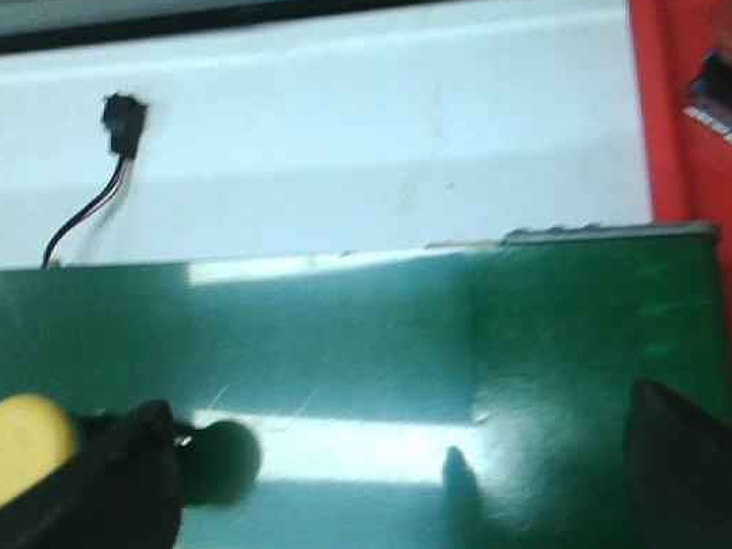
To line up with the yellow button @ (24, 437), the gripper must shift left.
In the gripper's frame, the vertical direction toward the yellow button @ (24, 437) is down.
